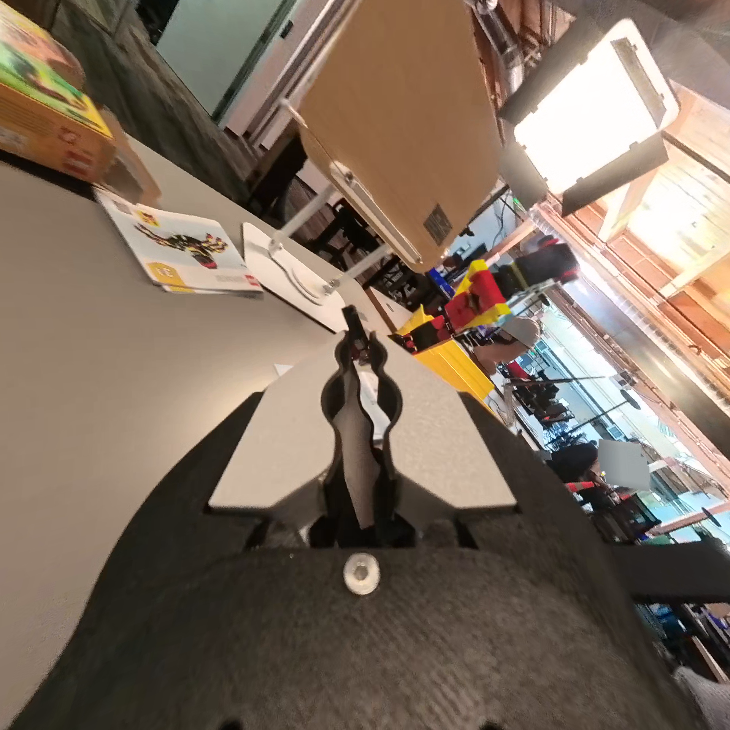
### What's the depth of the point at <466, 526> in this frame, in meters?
0.061 meters

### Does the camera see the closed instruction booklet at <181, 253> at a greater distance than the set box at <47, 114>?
yes

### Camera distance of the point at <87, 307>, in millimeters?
198 millimeters

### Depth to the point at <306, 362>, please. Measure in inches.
4.4 inches

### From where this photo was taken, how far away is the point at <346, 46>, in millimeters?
300 millimeters

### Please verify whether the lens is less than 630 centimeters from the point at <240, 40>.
yes

